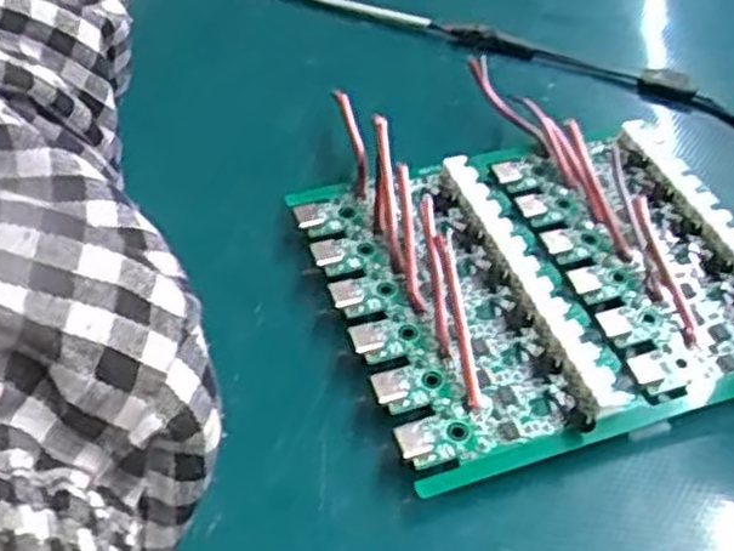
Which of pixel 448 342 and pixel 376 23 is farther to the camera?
pixel 376 23

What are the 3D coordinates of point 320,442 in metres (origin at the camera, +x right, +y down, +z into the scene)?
(-0.011, 0.040, 0.224)

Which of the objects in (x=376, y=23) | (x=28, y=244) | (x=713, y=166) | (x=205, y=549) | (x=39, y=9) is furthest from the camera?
(x=376, y=23)

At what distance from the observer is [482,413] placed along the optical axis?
222mm

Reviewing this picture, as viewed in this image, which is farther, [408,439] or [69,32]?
[69,32]

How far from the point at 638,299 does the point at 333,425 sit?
9.0 centimetres

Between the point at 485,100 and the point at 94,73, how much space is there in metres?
0.127

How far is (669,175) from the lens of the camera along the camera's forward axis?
279mm

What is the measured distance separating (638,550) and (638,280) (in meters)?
0.077

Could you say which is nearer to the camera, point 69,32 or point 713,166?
point 69,32

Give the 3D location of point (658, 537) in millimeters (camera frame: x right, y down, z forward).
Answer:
(67, 60, 211)

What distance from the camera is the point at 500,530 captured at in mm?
212

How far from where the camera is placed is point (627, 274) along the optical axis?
25.4 centimetres

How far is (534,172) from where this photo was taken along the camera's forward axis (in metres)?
0.282

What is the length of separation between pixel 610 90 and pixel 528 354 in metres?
0.141

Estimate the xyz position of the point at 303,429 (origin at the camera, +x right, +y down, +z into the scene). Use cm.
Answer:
(-1.5, 3.8, 22.7)

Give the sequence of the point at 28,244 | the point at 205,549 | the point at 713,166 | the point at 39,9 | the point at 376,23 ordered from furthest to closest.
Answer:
1. the point at 376,23
2. the point at 713,166
3. the point at 39,9
4. the point at 205,549
5. the point at 28,244

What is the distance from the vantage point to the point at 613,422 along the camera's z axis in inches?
8.67

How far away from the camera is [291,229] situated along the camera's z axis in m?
0.268

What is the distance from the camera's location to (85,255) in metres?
0.155

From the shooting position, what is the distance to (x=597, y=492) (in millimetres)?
220

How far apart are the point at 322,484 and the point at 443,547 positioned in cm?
3.2

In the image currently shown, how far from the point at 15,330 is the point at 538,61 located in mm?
241
